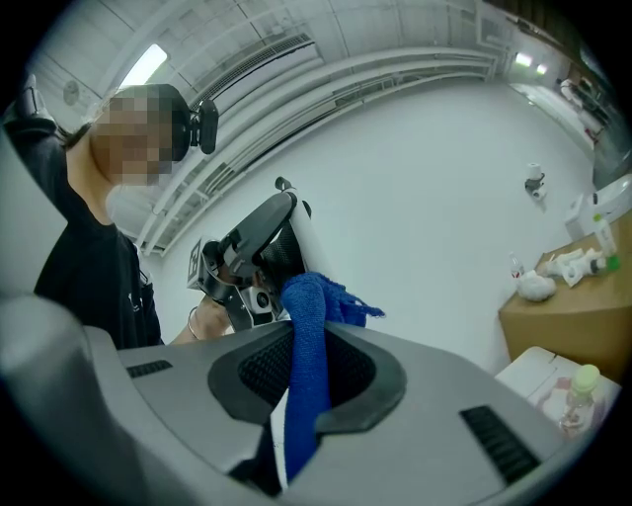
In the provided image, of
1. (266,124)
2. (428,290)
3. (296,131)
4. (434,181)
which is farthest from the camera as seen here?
(296,131)

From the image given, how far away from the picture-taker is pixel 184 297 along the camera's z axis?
1348mm

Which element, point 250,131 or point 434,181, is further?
point 250,131

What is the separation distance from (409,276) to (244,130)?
65.70 inches

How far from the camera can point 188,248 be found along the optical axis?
1551 millimetres

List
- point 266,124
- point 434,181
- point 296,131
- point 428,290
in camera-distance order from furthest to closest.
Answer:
point 296,131, point 266,124, point 434,181, point 428,290

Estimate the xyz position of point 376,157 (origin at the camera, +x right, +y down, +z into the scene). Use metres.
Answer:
(0.464, -0.664, 0.933)

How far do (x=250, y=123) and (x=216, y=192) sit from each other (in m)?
0.82

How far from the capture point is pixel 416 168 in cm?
79.5

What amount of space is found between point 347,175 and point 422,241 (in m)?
0.66

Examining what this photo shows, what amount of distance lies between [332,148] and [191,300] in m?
2.02

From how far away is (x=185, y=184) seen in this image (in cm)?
119.0

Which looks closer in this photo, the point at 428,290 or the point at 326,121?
the point at 428,290

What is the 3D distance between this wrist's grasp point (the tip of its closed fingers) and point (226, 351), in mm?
59

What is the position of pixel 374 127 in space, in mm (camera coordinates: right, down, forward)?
(537, -1050, 1025)

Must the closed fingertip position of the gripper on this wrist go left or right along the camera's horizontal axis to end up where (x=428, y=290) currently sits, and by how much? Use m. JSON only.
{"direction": "right", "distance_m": 0.562}

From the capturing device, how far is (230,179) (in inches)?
55.48

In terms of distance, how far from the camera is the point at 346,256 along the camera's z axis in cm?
81.2

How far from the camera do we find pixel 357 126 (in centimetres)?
109.5

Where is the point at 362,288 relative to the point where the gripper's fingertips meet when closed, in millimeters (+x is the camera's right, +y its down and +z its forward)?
(264, 145, 622)

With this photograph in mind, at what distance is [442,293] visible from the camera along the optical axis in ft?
1.86

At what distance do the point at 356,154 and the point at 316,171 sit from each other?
1.114ft

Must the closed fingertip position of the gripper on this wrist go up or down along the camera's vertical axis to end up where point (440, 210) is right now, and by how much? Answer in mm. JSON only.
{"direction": "up", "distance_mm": 268}

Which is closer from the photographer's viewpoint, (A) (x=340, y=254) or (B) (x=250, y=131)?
(A) (x=340, y=254)

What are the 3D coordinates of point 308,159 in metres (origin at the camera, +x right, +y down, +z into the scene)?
(-0.035, -0.768, 1.164)

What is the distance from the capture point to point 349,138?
3.544 ft

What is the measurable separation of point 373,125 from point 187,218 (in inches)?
97.14
